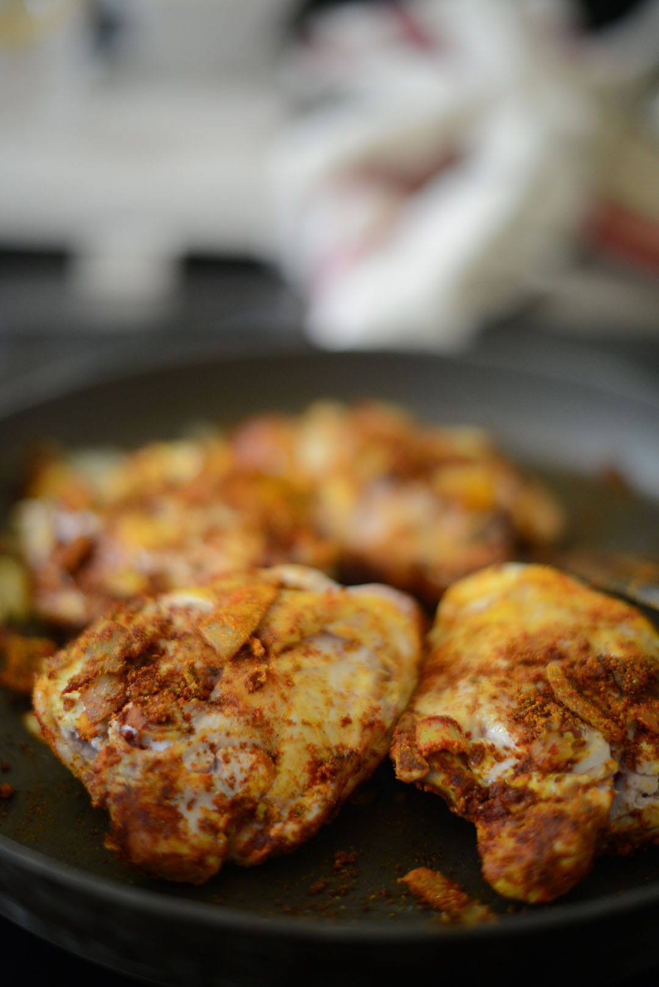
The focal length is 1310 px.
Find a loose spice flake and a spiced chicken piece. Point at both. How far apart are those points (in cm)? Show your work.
Loose spice flake: at (446, 897), depth: about 34.1 cm
Spiced chicken piece: at (229, 714), depth: about 34.6 cm
Gap in the image plane: about 7.3 cm
Depth gap = 34.6 - 34.1 = 0.5 cm
Distance = sqrt(gap in the image plane^2 + depth gap^2) = sqrt(7.3^2 + 0.5^2) = 7.3 cm
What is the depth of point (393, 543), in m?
0.464
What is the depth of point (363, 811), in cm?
36.7
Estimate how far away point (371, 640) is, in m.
0.375
